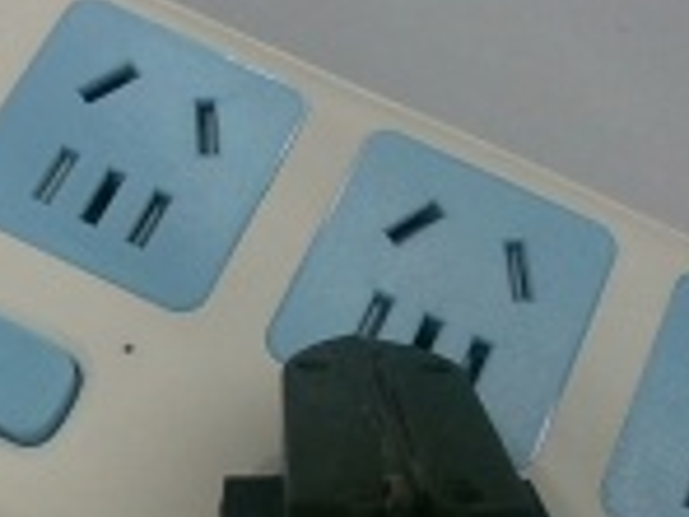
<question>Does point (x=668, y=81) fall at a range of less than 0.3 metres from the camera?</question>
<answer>yes</answer>
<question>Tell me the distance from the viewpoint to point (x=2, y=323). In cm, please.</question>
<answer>11.2 centimetres</answer>
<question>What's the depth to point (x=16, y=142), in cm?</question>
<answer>12.2 centimetres</answer>
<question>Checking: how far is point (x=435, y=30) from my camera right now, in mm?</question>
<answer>172 millimetres</answer>
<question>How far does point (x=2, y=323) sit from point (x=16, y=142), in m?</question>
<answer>0.024 metres</answer>
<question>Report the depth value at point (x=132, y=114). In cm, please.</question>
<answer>12.6 centimetres</answer>
